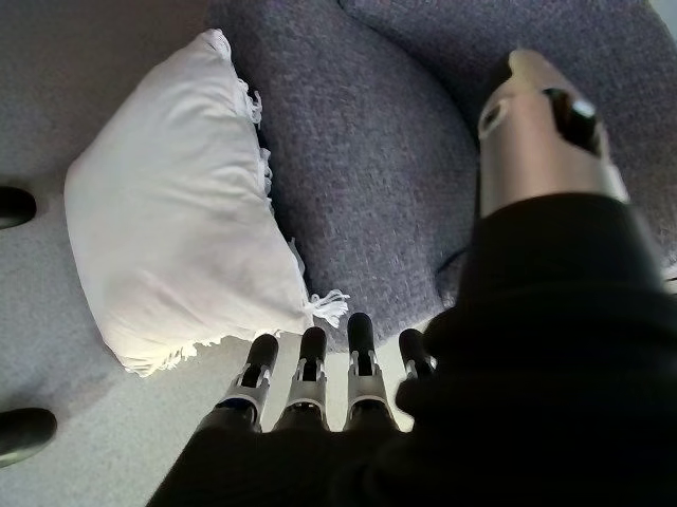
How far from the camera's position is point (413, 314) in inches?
18.42

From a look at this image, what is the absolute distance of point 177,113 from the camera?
38.1 cm

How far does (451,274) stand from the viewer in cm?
52.4

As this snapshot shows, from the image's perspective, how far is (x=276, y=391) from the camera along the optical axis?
2.120ft

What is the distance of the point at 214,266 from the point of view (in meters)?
0.365

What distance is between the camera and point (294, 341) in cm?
69.1

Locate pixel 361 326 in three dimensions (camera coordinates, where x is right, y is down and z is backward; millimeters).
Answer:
(11, 29, -140)

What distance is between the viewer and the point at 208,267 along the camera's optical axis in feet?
1.201

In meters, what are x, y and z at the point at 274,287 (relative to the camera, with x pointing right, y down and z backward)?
(-0.070, 0.033, -0.368)

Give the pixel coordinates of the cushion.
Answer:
[174,232]

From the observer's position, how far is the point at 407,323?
1.502 feet
